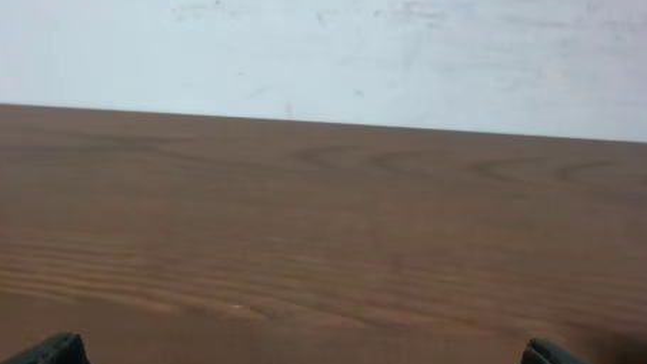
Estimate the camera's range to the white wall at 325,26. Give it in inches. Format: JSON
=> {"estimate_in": 22.0}
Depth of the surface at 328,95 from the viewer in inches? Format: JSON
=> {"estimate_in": 23.7}
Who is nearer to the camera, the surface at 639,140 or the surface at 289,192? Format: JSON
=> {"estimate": "surface at 289,192"}
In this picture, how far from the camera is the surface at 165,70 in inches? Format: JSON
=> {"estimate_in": 23.5}
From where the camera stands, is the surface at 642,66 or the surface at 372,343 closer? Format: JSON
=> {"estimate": "surface at 372,343"}
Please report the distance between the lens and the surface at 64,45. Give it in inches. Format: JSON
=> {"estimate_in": 23.1}
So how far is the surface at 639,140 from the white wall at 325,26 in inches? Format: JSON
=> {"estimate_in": 16.7}
